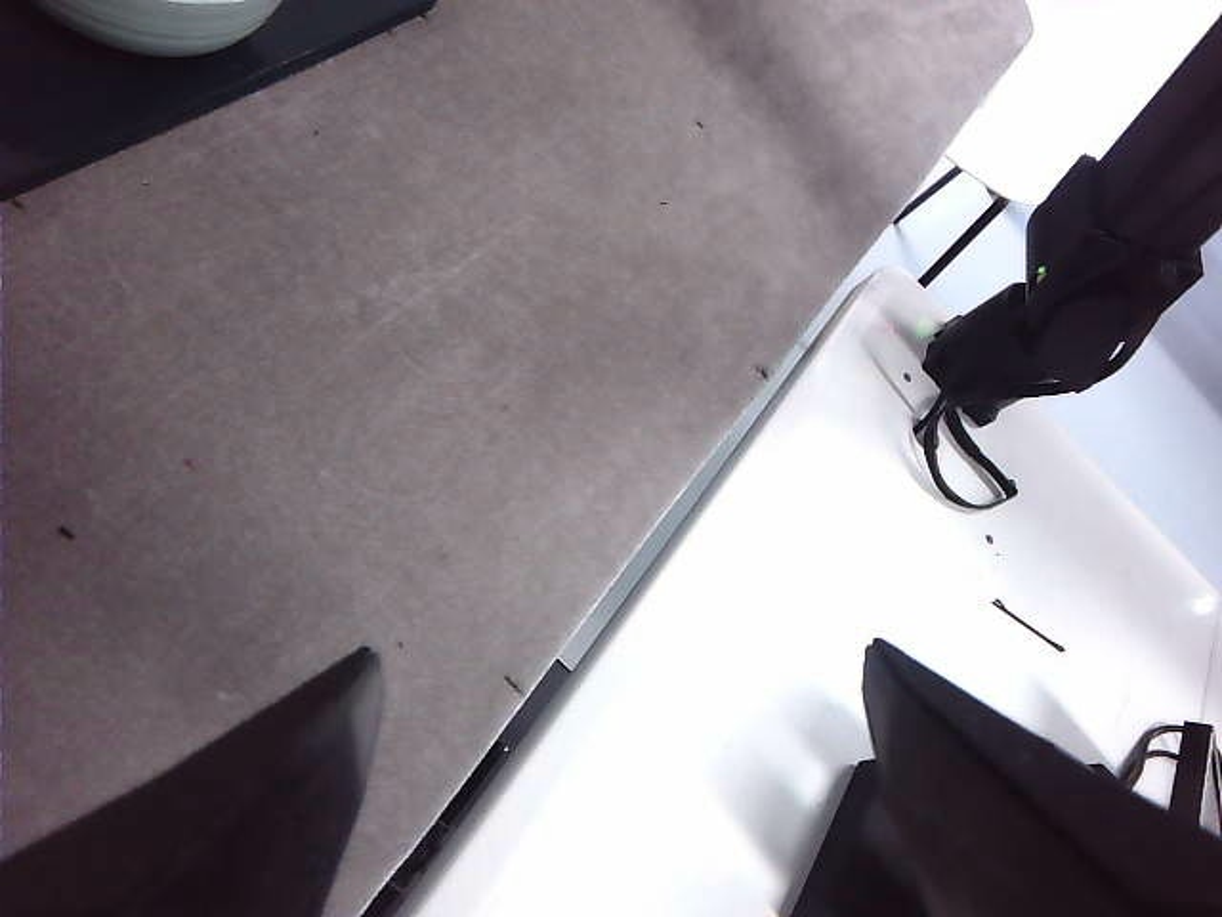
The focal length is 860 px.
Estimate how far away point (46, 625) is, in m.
0.264
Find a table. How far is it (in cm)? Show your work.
Location: (382, 421)
Opposite edges: (148, 143), (648, 526)
Apparent size = √((648 - 148)² + (526 - 143)²) = 630 px
True size ≈ 25.2 cm
Depth = focal length × true size / apparent size = 860 × 25.2 / 630 = 34.4 cm
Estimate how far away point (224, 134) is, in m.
0.353
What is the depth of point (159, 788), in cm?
8.4
